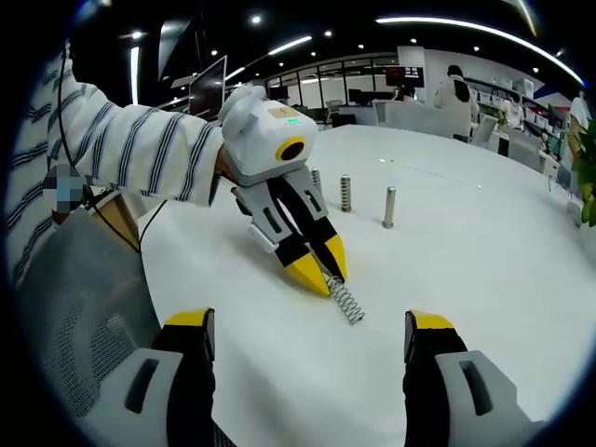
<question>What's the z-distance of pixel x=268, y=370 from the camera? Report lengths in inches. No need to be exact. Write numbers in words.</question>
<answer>five inches</answer>
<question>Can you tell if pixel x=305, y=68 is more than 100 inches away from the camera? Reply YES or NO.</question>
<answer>YES</answer>
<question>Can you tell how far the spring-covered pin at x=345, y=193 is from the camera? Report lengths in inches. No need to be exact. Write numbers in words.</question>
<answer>eleven inches</answer>
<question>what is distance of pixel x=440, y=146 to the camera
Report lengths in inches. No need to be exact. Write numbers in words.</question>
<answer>twenty-four inches</answer>
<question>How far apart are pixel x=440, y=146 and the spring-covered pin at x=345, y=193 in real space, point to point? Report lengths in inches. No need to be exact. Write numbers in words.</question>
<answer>twenty-five inches</answer>
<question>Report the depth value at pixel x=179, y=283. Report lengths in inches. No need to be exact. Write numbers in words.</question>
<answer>nine inches</answer>
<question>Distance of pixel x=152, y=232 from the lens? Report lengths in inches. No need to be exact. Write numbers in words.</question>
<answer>fourteen inches</answer>
